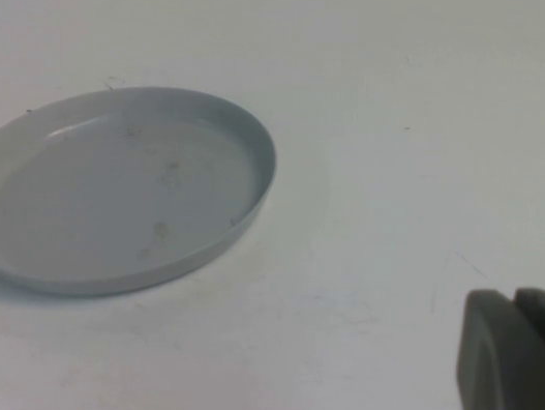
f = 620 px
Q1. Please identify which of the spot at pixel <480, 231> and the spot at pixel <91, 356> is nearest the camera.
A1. The spot at pixel <91, 356>.

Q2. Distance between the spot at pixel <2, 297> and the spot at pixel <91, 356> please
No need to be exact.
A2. 62 mm.

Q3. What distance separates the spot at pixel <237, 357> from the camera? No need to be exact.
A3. 279 mm.

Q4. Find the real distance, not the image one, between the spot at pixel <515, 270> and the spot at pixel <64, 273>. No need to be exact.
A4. 230 mm.

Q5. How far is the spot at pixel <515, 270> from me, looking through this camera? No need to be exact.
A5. 321 mm.

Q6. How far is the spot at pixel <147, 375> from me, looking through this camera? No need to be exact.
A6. 272 mm.

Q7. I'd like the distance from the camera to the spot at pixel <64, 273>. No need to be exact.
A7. 317 mm.

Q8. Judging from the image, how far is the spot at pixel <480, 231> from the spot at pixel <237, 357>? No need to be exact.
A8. 154 mm.

